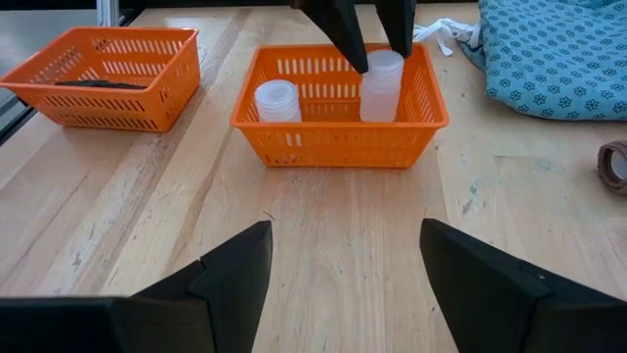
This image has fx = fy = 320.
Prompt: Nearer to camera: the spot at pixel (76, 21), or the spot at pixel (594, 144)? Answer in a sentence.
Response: The nearer to the camera, of the spot at pixel (76, 21) and the spot at pixel (594, 144), is the spot at pixel (594, 144).

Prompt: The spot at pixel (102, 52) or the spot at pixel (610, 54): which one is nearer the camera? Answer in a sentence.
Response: Of the spot at pixel (610, 54) and the spot at pixel (102, 52), the one nearer the lens is the spot at pixel (610, 54).

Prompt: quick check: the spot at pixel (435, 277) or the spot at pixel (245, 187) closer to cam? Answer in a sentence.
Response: When the spot at pixel (435, 277) and the spot at pixel (245, 187) are compared by distance to the camera, the closer is the spot at pixel (435, 277).

